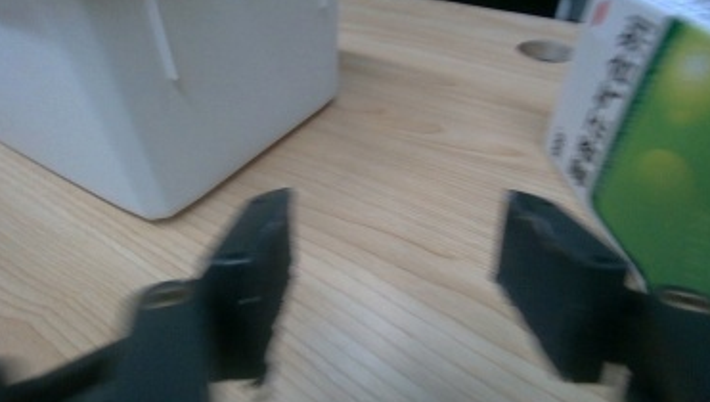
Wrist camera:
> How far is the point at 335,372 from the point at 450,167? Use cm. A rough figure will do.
13 cm
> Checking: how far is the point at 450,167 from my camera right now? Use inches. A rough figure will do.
9 in
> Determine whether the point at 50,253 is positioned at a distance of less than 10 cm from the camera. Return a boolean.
false
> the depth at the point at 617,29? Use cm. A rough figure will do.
17 cm
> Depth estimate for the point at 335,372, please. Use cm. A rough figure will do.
14 cm
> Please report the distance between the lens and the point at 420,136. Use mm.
253 mm
